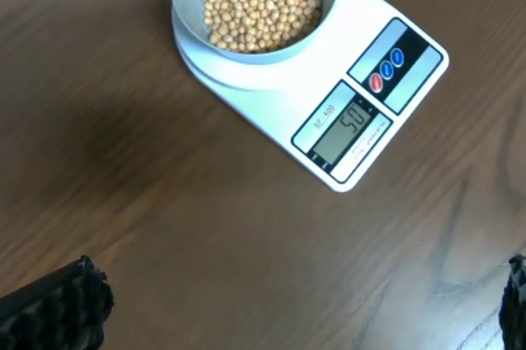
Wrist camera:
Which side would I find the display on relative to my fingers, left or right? Right, I think.
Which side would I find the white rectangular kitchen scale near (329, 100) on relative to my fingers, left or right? Right, I think.
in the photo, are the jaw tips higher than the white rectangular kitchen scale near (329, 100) No.
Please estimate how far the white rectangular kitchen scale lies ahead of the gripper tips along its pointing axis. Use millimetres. The white rectangular kitchen scale: 250 mm.
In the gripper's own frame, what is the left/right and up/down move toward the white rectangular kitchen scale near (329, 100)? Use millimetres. Go 18 mm to the right and 48 mm down.
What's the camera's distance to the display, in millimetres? 342 mm.
